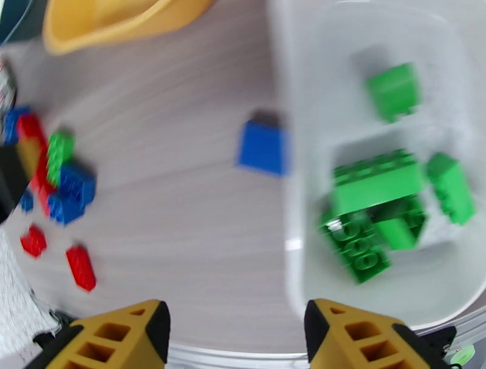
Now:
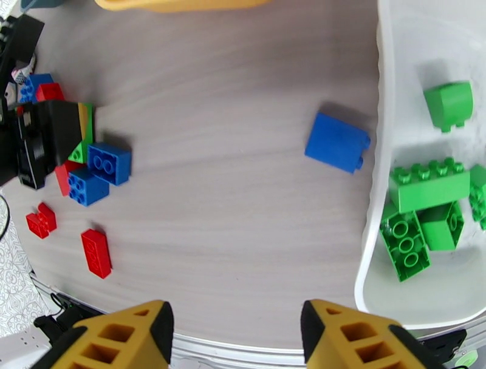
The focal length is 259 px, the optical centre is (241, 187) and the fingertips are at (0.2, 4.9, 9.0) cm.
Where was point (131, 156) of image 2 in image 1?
[95, 178]
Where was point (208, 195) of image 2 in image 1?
[162, 209]
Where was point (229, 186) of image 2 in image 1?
[180, 200]
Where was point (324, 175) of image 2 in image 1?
[263, 182]
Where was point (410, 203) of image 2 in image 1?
[352, 203]
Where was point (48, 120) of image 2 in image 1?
[15, 156]
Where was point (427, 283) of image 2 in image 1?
[393, 284]
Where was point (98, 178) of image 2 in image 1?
[71, 200]
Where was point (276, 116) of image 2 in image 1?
[211, 130]
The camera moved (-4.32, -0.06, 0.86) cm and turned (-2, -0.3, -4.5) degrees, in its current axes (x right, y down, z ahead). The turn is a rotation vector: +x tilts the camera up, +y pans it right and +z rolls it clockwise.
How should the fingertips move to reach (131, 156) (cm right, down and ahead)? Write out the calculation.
In image 1: (95, 178)
Lens distortion: too large to triangulate
Depth ~ 23.5 cm
Right of the camera ~ -10.9 cm
Down from the camera ~ -3.0 cm
From the fingertips = (right, down, depth) - fingertips = (-10.9, -3.0, 23.5) - (0.2, 4.9, 9.0) = (-11.1, -7.9, 14.5) cm
Between the fingers? no
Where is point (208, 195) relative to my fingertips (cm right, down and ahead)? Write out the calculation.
In image 1: (162, 209)
Lens distortion: small
Corrected for the turn = (162, 209) rotated by (2, 0.3, 4.5) degrees = (163, 194)
Parallax in x = 163 - 208 = -45 px
Pixels from centre = 163 - 241 = -78 px
Depth = (focal length * move right - pixels from centre * move ahead) / parallax = (259 * (-4.32) - (-78) * 0.86) / (-45) = (-1118.88 - (-67.08)) / (-45) = -1051.8 / (-45) = 23.4 cm
Right of the camera = (x - centre x) * depth / focal length = (208 - 241) * 23.4 / 259 = -3.0 cm
Down from the camera = (y - centre y) * depth / focal length = (195 - 187) * 23.4 / 259 = 0.7 cm
From the fingertips = (right, down, depth) - fingertips = (-3.0, 0.7, 23.4) - (0.2, 4.9, 9.0) = (-3.2, -4.2, 14.4) cm
Between the fingers? no
